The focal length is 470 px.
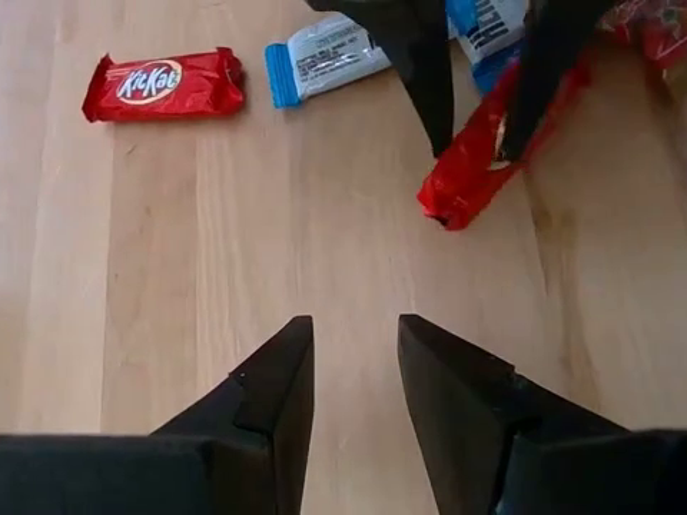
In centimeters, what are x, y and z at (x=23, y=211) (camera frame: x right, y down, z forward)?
(-16.9, -2.5, 23.2)

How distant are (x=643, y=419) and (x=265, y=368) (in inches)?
5.45

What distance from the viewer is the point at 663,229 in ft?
0.55

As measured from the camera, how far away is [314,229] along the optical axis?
0.639 ft

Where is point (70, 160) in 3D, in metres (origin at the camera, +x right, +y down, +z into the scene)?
(-0.144, -0.051, 0.234)

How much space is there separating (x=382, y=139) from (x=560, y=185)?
0.232 feet

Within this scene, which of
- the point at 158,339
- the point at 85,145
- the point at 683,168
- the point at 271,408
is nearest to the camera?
the point at 271,408

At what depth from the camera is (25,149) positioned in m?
0.24

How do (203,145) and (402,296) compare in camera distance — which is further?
(203,145)

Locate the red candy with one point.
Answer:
(487, 149)

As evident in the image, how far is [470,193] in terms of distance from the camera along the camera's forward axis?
16.9 centimetres

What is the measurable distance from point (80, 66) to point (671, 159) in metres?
0.28

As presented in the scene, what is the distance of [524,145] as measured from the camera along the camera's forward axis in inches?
6.31

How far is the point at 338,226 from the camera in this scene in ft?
0.63

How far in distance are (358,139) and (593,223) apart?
96 millimetres

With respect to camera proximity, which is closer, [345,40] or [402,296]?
[402,296]

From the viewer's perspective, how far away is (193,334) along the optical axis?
0.20 metres

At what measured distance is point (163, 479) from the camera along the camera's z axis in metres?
0.04
